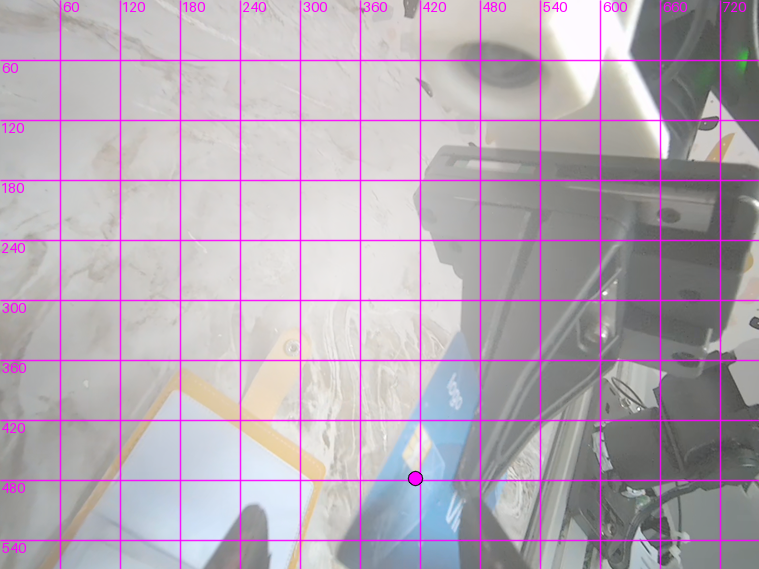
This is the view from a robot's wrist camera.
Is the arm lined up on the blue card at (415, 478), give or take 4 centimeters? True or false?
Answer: True.
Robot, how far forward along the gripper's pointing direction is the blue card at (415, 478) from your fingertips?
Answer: 2.3 centimeters.
